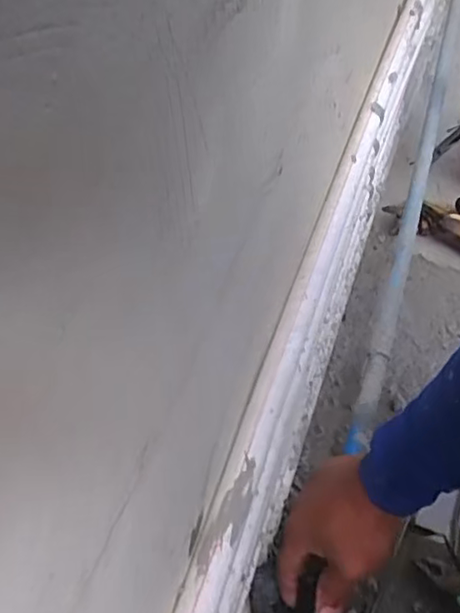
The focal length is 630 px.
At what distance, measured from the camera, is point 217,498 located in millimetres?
439

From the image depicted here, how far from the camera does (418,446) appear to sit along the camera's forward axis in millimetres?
486

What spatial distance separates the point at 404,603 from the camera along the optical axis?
25.18 inches

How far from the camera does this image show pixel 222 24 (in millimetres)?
219

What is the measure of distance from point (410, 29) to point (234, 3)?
662 mm

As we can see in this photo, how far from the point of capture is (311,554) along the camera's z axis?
1.843ft

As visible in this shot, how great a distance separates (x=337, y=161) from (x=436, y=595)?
0.44m

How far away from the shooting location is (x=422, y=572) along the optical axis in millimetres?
654

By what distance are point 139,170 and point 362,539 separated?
41.7cm

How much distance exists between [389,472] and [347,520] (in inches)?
2.35

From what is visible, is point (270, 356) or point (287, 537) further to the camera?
point (287, 537)

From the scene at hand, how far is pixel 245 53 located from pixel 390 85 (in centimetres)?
50.5

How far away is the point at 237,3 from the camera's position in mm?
224

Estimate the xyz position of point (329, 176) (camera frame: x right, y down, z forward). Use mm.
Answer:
(99, -128, 609)

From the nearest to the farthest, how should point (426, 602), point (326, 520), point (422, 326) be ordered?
point (326, 520) → point (426, 602) → point (422, 326)

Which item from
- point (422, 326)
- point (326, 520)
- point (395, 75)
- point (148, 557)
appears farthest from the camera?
point (422, 326)

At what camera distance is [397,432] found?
0.51 meters

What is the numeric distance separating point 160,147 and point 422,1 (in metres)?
0.81

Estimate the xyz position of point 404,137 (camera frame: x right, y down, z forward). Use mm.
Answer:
(284, -274, 987)

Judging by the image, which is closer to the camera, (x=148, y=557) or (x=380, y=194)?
(x=148, y=557)

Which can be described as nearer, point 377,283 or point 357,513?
point 357,513

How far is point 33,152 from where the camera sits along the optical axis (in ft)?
0.63

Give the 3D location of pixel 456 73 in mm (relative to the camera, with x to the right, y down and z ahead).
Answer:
(430, -442, 1134)
